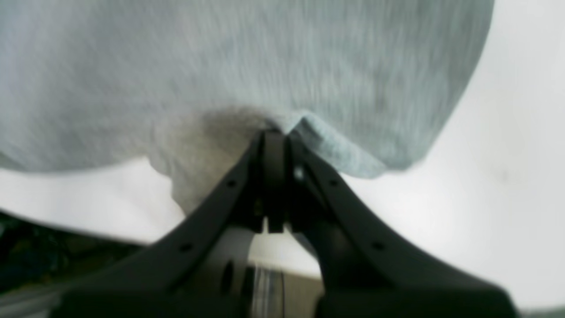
point (183,268) depth (from camera):
2.1 in
point (352,220) camera depth:
2.6 in
estimated 3D distance, point (352,220) to point (419,283):
0.8 in
distance camera to point (419,283):
1.9 in
lens-to-point (146,285) distance:
1.9 in
spatial distance point (208,221) to point (146,285):
0.8 in
